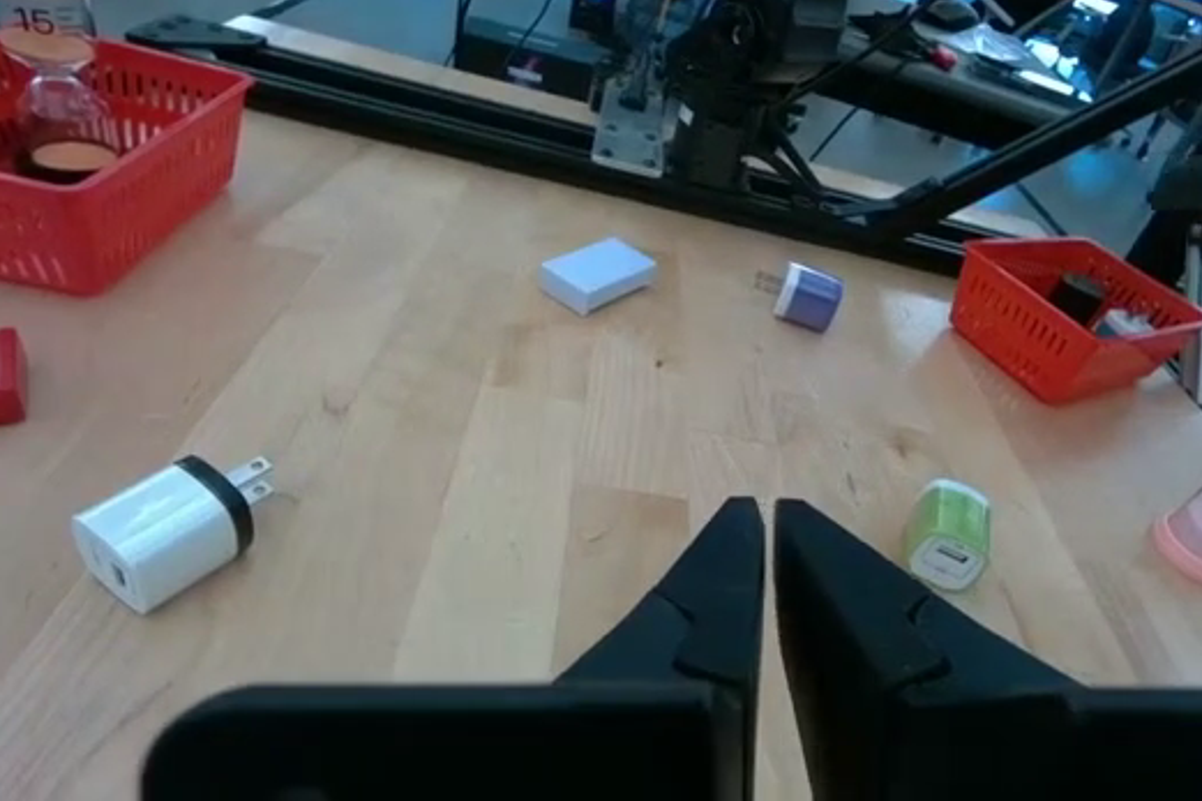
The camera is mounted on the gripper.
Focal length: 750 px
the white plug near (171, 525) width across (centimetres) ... 3.3
